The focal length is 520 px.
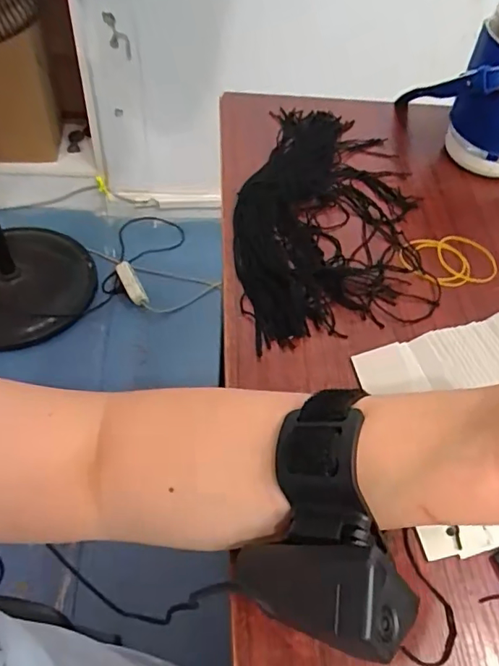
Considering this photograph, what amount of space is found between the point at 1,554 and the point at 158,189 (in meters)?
0.98

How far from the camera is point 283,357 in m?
0.34

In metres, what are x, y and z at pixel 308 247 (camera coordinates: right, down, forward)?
(0.044, -0.064, 0.390)

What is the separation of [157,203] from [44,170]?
31.6 cm

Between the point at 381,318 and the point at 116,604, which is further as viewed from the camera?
the point at 116,604

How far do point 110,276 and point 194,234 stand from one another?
270 mm

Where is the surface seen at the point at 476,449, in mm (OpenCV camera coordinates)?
(80, 41, 182)

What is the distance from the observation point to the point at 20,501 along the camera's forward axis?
0.23 m

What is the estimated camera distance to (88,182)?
1408 mm

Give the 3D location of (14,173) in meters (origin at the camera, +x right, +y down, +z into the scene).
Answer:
(-0.651, -0.441, 1.439)

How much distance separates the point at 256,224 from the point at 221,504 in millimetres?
228

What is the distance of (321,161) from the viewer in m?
0.46

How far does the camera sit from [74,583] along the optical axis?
650mm

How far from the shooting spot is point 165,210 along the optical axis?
57.20 inches

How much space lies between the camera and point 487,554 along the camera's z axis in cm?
26.5

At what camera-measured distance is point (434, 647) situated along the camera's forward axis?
0.791 ft

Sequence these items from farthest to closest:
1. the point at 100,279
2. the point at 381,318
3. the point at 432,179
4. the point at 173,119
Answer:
the point at 100,279, the point at 173,119, the point at 432,179, the point at 381,318

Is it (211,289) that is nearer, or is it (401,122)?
(401,122)

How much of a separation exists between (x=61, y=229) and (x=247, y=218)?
1200 millimetres

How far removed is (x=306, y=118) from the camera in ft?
1.64

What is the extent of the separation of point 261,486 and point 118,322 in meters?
1.09

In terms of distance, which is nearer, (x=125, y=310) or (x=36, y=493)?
(x=36, y=493)

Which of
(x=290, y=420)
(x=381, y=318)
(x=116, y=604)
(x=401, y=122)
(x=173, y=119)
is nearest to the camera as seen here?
(x=290, y=420)
